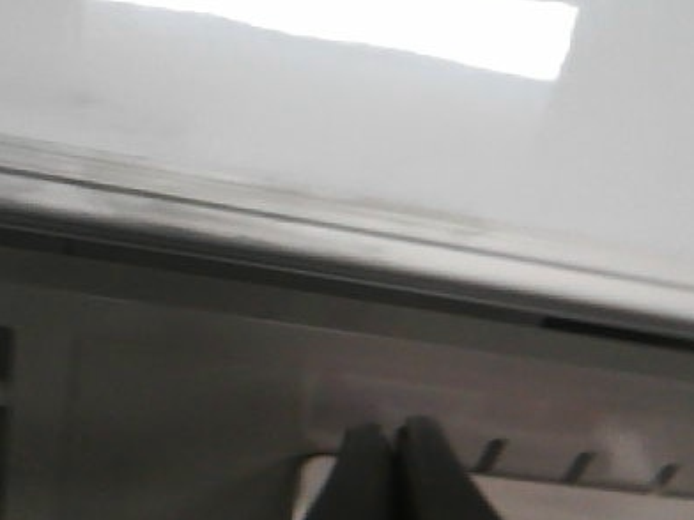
**Question:** For the surface at (x=110, y=487) and the surface at (x=273, y=34), whose distance to the camera is larger? Use a full sentence.
**Answer:** Of the pair the surface at (x=110, y=487) and the surface at (x=273, y=34), the one farther out is the surface at (x=110, y=487).

**Question:** Of the surface at (x=663, y=496) and the surface at (x=570, y=181), which lies nearer to the camera? Use a full sentence.
**Answer:** Between the surface at (x=663, y=496) and the surface at (x=570, y=181), the lens is nearest to the surface at (x=570, y=181).

**Question:** The surface at (x=399, y=444) is it farther from camera than the surface at (x=124, y=122)? Write 1 for yes and 0 for no.
**Answer:** 0

